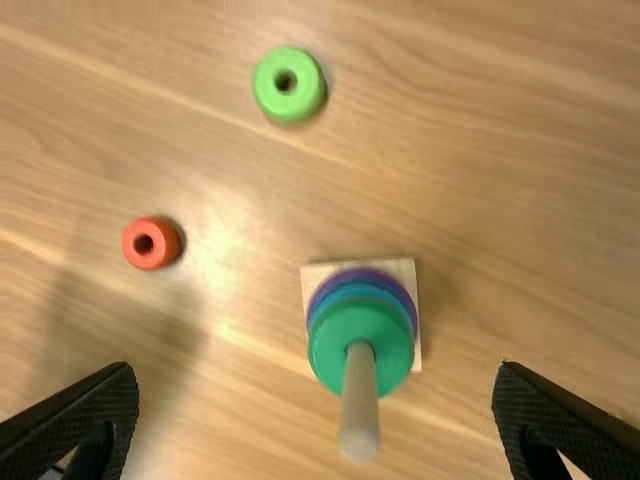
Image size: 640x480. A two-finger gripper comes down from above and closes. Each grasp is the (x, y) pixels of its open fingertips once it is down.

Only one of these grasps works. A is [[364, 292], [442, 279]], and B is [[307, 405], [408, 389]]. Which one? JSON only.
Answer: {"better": "B", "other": "finger_hits_object"}

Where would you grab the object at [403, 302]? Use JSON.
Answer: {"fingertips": [[314, 395], [404, 397]]}

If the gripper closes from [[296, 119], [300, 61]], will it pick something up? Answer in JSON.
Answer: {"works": false, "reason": "too_narrow"}

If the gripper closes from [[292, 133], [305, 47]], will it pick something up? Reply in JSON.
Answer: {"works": true}

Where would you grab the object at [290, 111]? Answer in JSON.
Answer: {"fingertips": [[249, 114], [332, 64]]}

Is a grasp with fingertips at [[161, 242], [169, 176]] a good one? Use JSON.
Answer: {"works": false, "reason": "finger_hits_object"}

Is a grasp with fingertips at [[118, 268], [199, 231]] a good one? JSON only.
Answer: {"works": true}

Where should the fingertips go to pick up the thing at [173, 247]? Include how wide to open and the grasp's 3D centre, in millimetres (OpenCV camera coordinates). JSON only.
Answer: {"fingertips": [[149, 203], [161, 280]], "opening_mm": 63, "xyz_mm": [-129, 0, 316]}

